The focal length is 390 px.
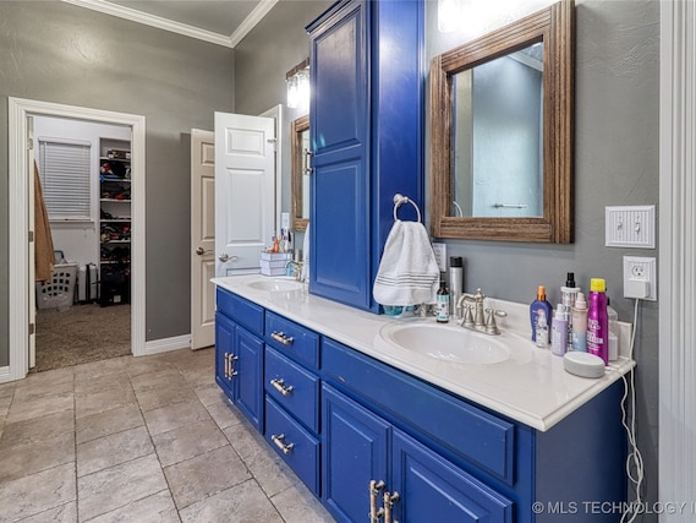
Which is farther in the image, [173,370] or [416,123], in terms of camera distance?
[173,370]

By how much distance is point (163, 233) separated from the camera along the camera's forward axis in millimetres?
3633

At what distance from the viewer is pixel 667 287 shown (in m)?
1.00

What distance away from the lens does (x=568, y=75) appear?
1.18 m

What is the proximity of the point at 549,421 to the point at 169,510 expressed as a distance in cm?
161

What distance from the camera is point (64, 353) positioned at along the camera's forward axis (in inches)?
143

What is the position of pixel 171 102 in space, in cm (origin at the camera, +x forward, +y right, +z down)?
(361, -161, -146)

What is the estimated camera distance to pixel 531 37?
1.28 meters

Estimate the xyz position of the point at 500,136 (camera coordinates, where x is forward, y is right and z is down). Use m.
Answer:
(1.47, 0.60, -0.48)

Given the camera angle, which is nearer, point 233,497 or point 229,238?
point 233,497

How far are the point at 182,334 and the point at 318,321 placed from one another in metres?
2.72

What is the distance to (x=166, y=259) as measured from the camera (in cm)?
366

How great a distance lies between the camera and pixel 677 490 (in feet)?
3.27

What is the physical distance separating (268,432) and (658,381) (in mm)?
1629

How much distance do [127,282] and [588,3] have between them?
248 inches

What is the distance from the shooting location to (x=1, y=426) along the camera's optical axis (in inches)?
92.3

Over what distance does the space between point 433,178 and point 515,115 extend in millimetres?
392

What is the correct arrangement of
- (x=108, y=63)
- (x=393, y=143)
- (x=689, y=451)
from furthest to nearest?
(x=108, y=63) > (x=393, y=143) > (x=689, y=451)

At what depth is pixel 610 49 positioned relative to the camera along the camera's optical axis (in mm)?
1102

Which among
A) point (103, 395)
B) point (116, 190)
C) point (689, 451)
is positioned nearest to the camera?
point (689, 451)

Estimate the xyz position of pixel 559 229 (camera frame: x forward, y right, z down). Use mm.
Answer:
(1221, 687, -103)

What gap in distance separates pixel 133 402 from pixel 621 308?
9.29 ft

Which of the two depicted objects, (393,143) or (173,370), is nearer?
(393,143)
